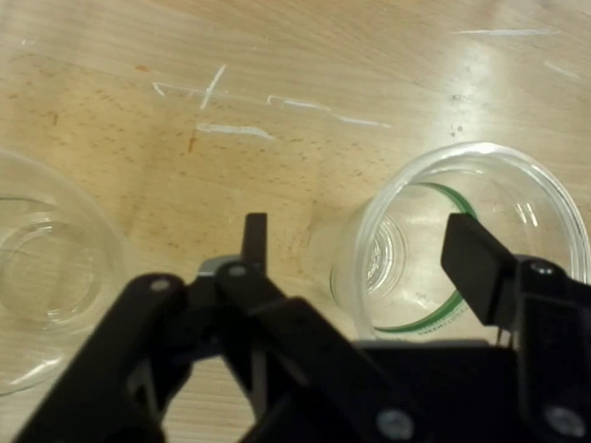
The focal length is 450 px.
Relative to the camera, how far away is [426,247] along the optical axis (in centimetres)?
28.2

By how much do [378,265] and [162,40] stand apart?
0.175 m

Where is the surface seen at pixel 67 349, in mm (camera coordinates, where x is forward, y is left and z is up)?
(223, 114, -64)

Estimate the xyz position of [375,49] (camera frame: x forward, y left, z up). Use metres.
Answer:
(0.273, -0.048, 0.103)

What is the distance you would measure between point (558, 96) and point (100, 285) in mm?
314

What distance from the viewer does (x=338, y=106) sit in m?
0.266

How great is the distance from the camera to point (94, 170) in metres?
0.227

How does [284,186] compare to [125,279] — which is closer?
[125,279]

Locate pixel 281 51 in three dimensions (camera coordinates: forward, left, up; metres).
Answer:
(0.256, 0.008, 0.096)

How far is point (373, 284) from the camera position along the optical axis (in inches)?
10.69

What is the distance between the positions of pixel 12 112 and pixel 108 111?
4.4 centimetres

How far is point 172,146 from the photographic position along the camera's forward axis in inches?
9.39

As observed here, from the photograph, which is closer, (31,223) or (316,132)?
(31,223)

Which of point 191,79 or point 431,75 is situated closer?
point 191,79

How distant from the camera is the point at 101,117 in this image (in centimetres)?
22.9

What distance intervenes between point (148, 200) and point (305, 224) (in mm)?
87

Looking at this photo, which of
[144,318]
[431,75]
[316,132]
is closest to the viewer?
[144,318]

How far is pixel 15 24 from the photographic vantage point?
217 millimetres

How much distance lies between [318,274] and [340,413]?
0.194m

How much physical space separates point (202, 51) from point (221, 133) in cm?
4.5

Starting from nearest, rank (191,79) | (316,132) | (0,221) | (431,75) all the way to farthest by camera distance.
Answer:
(0,221) → (191,79) → (316,132) → (431,75)

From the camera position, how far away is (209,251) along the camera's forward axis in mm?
244

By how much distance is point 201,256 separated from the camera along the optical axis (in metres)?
0.243
